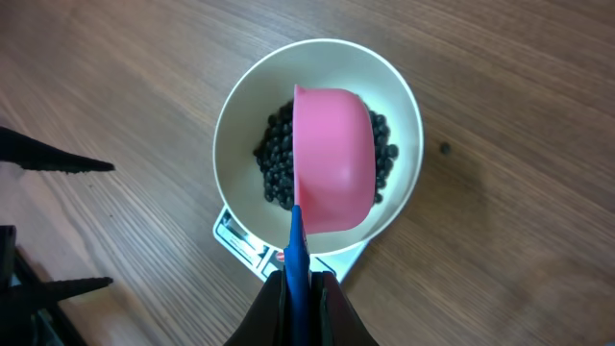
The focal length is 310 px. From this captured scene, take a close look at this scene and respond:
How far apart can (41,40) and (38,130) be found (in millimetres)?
159

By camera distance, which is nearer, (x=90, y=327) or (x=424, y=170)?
(x=424, y=170)

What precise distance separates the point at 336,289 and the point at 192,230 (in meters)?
0.348

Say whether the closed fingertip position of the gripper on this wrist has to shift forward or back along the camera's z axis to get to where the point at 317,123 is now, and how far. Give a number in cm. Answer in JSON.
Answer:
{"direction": "forward", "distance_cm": 3.7}

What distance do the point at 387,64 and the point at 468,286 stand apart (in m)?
0.211

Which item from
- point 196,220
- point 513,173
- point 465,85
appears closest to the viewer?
point 513,173

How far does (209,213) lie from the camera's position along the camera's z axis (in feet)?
1.261

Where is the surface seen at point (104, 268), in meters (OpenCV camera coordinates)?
(-0.284, 0.136, 0.438)

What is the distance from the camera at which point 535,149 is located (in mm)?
273

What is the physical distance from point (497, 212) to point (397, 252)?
0.096m

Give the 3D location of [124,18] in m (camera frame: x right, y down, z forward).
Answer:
(-0.273, -0.234, 0.469)

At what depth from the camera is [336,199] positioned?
0.431 ft

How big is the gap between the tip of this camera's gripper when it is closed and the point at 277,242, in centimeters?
15.4

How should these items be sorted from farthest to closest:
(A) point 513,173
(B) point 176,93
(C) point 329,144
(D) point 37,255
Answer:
(D) point 37,255 > (B) point 176,93 > (A) point 513,173 > (C) point 329,144

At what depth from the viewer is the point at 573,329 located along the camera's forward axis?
0.829 feet

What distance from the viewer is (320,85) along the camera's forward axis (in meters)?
0.292

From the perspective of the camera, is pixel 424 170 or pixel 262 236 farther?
pixel 424 170

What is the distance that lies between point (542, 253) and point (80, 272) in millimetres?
573

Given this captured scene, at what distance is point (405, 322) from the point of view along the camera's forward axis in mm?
297

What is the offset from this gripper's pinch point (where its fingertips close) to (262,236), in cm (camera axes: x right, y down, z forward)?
(-3.3, 1.6, 15.2)

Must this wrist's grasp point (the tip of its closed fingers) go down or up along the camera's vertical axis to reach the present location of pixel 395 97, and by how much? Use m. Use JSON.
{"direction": "up", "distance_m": 0.093}

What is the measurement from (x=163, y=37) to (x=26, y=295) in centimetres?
35.4

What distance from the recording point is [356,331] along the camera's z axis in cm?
6.1

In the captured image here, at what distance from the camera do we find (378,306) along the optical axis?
12.07 inches

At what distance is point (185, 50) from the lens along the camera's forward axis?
0.421 m

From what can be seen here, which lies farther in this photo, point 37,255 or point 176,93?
point 37,255

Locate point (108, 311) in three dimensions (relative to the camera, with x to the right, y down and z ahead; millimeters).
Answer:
(-273, 194, 429)
